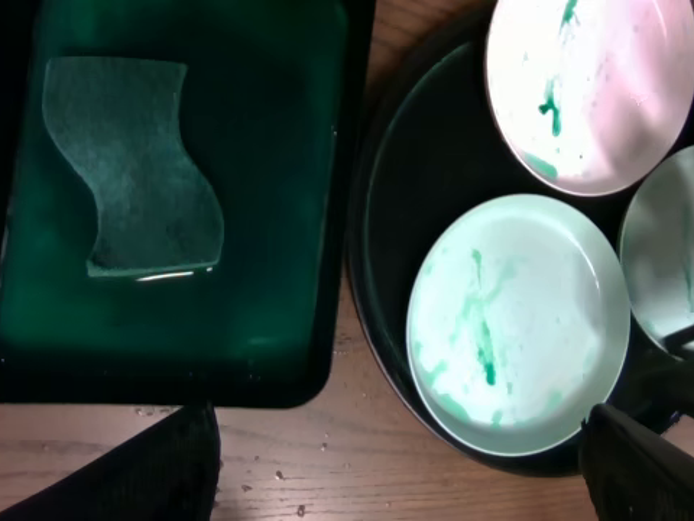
Question: In camera-relative terms, what left/right, up/down and forward/back movement carries the black tray seen at (x=437, y=165) to the position of the sponge seen at (x=110, y=103)?
A: right 7.5 inches / up 0.9 inches / back 2.6 inches
B: left 7.5 inches / down 0.9 inches / back 2.6 inches
C: left 7.5 inches / up 0.9 inches / back 2.6 inches
D: right 7.5 inches / down 0.9 inches / back 2.6 inches
Answer: C

Question: For lining up with the green tray seen at (x=55, y=335), which lateral direction is correct for the gripper?
A: right
B: left
Answer: B

Question: The green tray seen at (x=55, y=335) stays where it is. Does the sponge need to move up or down in the image to get there?
A: down
B: up
Answer: A

